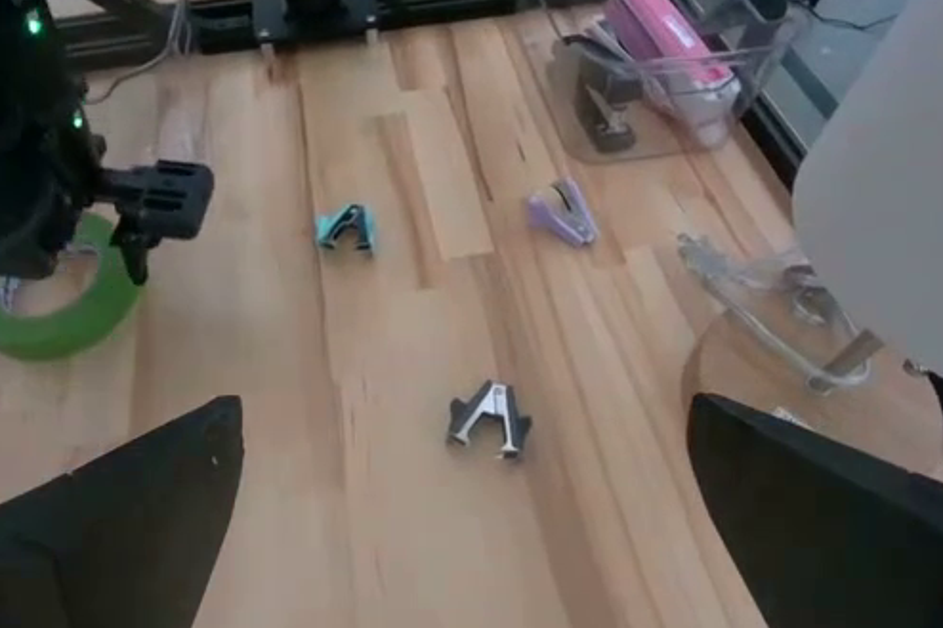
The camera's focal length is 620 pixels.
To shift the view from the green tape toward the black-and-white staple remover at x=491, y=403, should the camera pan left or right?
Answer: Right
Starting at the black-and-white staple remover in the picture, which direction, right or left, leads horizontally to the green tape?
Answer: Left
